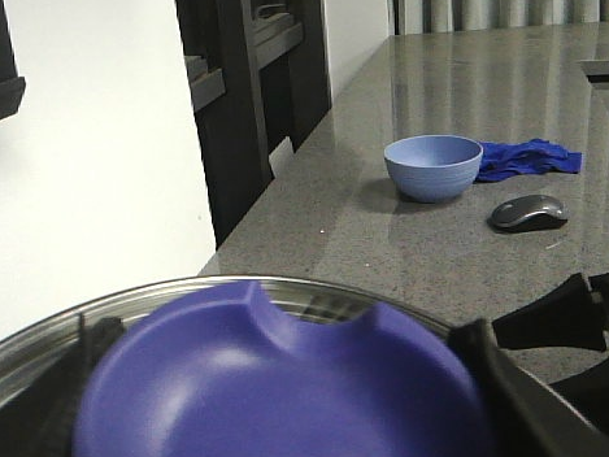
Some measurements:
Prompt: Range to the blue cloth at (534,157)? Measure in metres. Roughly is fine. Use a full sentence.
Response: In this image, the depth of the blue cloth at (534,157) is roughly 1.02 metres.

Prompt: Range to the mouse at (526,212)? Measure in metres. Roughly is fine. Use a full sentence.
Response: In this image, the depth of the mouse at (526,212) is roughly 0.83 metres.

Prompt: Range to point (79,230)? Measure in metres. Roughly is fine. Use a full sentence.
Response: In this image, the depth of point (79,230) is roughly 0.58 metres.

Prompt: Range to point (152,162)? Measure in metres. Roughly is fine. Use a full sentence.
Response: In this image, the depth of point (152,162) is roughly 0.70 metres.

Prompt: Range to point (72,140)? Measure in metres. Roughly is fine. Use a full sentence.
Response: In this image, the depth of point (72,140) is roughly 0.56 metres.

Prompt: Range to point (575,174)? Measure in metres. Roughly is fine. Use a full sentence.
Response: In this image, the depth of point (575,174) is roughly 1.00 metres.

